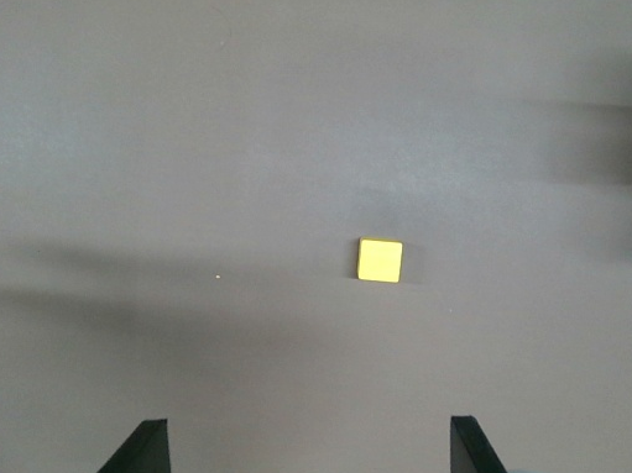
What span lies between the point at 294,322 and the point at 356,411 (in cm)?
15.0

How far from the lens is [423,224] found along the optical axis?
0.622m

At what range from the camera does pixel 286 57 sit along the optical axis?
617 millimetres

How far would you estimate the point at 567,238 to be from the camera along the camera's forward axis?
2.007 feet

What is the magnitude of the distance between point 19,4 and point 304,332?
1.822 ft

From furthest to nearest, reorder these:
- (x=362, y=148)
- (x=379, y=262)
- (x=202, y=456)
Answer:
(x=202, y=456)
(x=362, y=148)
(x=379, y=262)

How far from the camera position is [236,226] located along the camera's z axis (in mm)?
636

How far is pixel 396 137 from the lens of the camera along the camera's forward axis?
0.617 m

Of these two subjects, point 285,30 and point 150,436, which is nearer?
point 150,436

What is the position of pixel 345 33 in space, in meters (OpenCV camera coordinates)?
(0.038, -0.256, 0.611)

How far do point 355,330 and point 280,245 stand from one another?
15.2 cm

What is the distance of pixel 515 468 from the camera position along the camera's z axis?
63.7cm

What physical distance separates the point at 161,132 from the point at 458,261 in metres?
0.421

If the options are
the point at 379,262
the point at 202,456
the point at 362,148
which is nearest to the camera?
the point at 379,262

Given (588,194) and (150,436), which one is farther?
(588,194)

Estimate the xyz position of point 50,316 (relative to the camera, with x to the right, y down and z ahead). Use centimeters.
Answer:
(-35.9, 10.9, 65.9)

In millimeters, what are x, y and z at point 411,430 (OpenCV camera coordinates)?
(131, 267, 642)

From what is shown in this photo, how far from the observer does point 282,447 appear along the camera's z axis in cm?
65.4

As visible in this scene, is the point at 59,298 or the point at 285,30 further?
the point at 59,298

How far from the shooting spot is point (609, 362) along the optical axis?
619 millimetres

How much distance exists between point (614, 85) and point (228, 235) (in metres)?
0.535

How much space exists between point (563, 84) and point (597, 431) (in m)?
0.471

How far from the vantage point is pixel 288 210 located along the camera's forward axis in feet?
2.071
